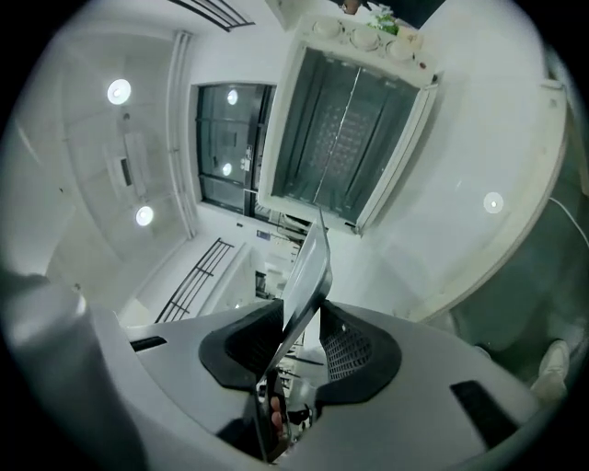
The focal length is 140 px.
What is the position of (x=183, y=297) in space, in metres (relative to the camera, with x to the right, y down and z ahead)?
(-3.026, 1.633, 2.754)

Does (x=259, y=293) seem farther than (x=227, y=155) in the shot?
Yes

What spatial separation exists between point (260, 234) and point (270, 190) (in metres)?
3.745

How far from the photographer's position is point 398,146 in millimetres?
194

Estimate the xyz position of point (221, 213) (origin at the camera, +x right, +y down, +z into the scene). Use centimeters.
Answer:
(-234.5, -59.8, 372.4)

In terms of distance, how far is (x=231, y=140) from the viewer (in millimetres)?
2766

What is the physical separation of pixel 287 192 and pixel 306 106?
18.6 centimetres

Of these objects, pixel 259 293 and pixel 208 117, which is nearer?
pixel 208 117

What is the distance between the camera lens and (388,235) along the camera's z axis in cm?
22.5

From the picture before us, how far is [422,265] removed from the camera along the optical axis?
0.133 meters

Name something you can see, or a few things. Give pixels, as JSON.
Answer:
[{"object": "wire rack", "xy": [342, 148]}]

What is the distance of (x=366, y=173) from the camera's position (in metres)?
0.264

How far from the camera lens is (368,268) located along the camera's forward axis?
10.06 inches

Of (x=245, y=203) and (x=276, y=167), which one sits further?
(x=245, y=203)

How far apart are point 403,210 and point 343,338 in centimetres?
22.0

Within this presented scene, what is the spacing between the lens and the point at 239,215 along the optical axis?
386.8 centimetres

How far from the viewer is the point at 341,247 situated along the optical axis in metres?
0.458

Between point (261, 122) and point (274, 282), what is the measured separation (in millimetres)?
4606
